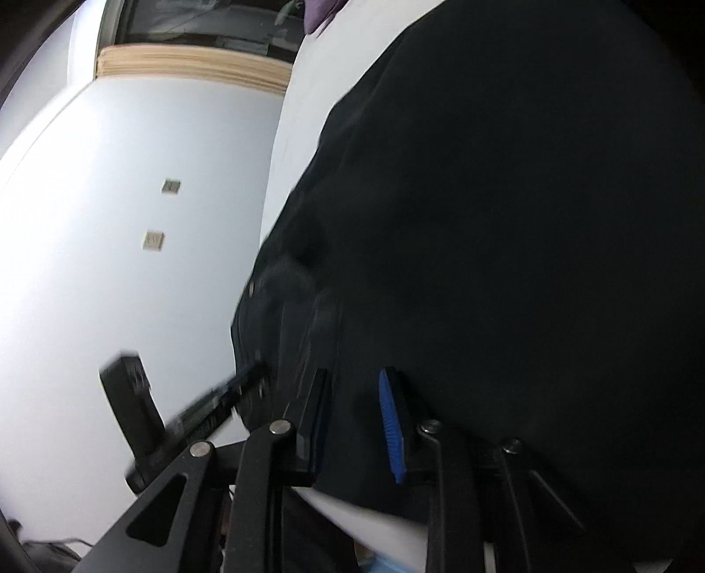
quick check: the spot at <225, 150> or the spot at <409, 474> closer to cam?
spot at <409, 474>
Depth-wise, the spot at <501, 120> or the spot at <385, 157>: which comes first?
spot at <501, 120>
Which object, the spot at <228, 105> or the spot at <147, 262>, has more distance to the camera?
spot at <228, 105>
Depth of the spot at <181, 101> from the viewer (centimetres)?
116.9
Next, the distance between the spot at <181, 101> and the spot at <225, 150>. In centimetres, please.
66.7
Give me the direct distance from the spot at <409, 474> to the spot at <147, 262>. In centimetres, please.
124.0
